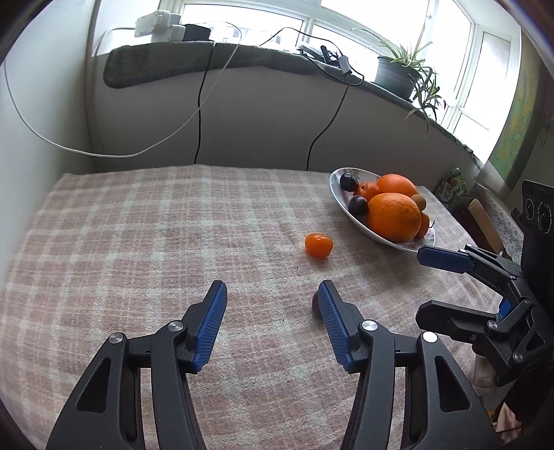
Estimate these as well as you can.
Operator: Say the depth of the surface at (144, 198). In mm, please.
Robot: 220 millimeters.
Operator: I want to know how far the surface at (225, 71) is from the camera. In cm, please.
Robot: 29.7 centimeters.
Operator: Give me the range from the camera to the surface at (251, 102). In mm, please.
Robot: 352 millimeters.
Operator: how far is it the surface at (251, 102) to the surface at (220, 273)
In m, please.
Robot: 0.332 meters.
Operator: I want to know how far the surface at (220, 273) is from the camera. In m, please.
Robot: 0.176 meters.
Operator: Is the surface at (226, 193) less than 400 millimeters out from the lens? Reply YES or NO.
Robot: YES.
